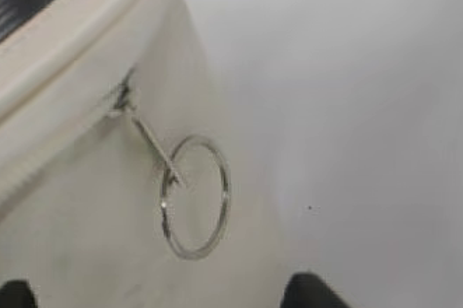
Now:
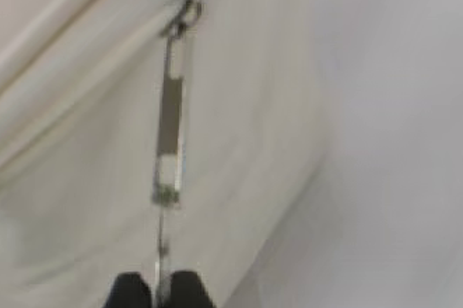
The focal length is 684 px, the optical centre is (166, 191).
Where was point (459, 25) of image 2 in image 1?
[431, 190]
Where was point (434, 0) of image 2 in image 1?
[409, 163]
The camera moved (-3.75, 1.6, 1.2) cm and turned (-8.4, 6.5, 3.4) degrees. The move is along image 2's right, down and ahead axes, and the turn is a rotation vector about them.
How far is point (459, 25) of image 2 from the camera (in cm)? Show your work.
Match in image 1: (431, 190)
Lens distortion: small
Corrected for the turn = (431, 190) rotated by (8.4, -6.5, -3.4) degrees = (344, 78)
Parallax in x = 344 - 459 = -115 px
Pixels from centre = 344 - 166 = 178 px
Depth = (focal length · move right - pixels from centre · move ahead) / parallax = (684 · (-3.75) - 178 · 1.2) / (-115) = (-2565 - 213.6) / (-115) = -2778.6 / (-115) = 24.2 cm
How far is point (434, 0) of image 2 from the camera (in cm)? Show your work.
Match in image 1: (409, 163)
Lens distortion: small
Corrected for the turn = (409, 163) rotated by (8.4, -6.5, -3.4) degrees = (323, 52)
Parallax in x = 323 - 434 = -111 px
Pixels from centre = 323 - 166 = 157 px
Depth = (focal length · move right - pixels from centre · move ahead) / parallax = (684 · (-3.75) - 157 · 1.2) / (-111) = (-2565 - 188.4) / (-111) = -2753.4 / (-111) = 24.8 cm
